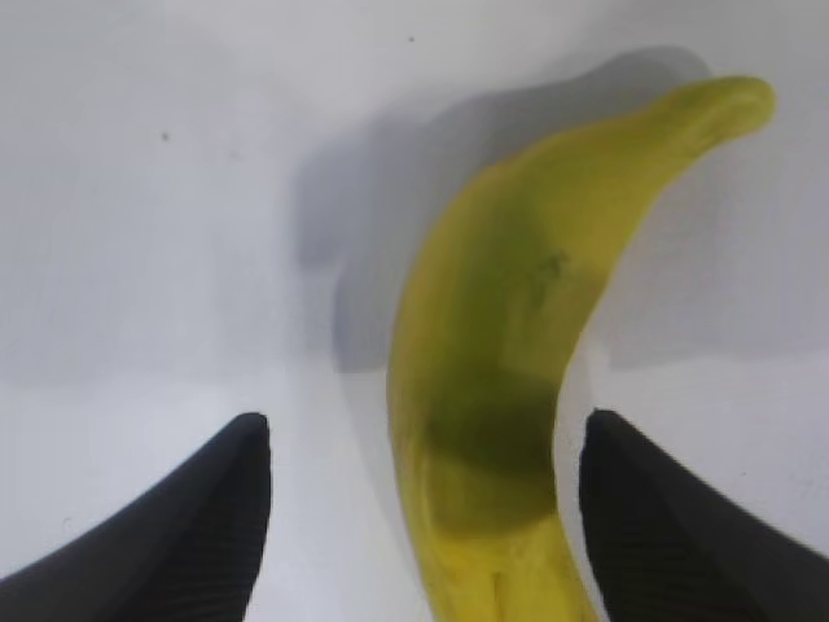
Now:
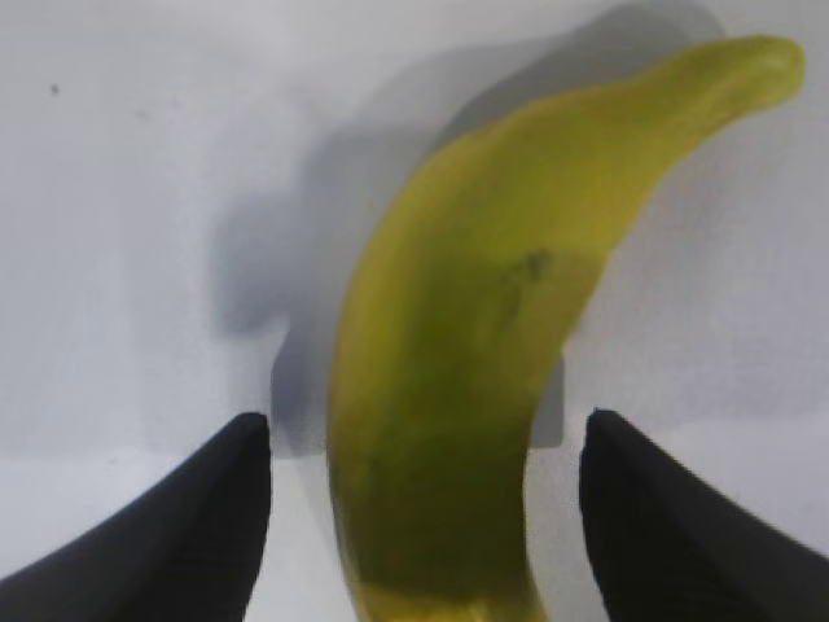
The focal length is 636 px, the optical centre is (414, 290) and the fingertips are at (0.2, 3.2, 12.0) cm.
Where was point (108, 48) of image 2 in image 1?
[207, 102]
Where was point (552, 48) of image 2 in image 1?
[568, 90]
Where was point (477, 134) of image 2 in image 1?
[507, 163]
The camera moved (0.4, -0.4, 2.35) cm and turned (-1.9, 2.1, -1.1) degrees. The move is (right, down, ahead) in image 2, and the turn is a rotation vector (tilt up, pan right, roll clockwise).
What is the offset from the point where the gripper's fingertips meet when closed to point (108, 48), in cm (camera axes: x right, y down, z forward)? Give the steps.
Same point in image 1: (207, 102)
Lens distortion: small
With the camera's turn undone = (207, 102) rotated by (1.9, -2.1, 1.1) degrees = (182, 72)
Shift in x = 182 − 108 = 74 px
Pixels from centre = 182 − 414 = -232 px
Depth = (focal length × move right − pixels from centre × move ahead) ÷ shift = (636 × 0.4 − (-232) × 2.35) ÷ 74 = (254.4 − (-545.2)) ÷ 74 = 799.6 ÷ 74 = 10.8 cm
Right of the camera = (x − centre x) × depth ÷ focal length = (108 − 414) × 10.8 ÷ 636 = -5.2 cm
Down from the camera = (y − centre y) × depth ÷ focal length = (48 − 290) × 10.8 ÷ 636 = -4.1 cm
From the fingertips = (right, down, depth) − fingertips = (-5.2, -4.1, 10.8) − (0.2, 3.2, 12.0) = (-5.4, -7.3, -1.2) cm
Between the fingers? no
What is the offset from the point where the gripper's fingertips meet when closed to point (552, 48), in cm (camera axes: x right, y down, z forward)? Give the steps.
Same point in image 1: (568, 90)
Lens distortion: small
With the camera's turn undone = (568, 90) rotated by (1.9, -2.1, 1.1) degrees = (549, 71)
Shift in y = 71 − 48 = 23 px
Pixels from centre = 71 − 290 = -219 px
Depth = (focal length × move down − pixels from centre × move ahead) ÷ shift = (636 × (-0.4) − (-219) × 2.35) ÷ 23 = (-254.4 − (-514.65)) ÷ 23 = 260.25 ÷ 23 = 11.3 cm
Right of the camera = (x − centre x) × depth ÷ focal length = (552 − 414) × 11.3 ÷ 636 = 2.5 cm
Down from the camera = (y − centre y) × depth ÷ focal length = (48 − 290) × 11.3 ÷ 636 = -4.3 cm
From the fingertips = (right, down, depth) − fingertips = (2.5, -4.3, 11.3) − (0.2, 3.2, 12.0) = (2.3, -7.5, -0.7) cm
Between the fingers? no
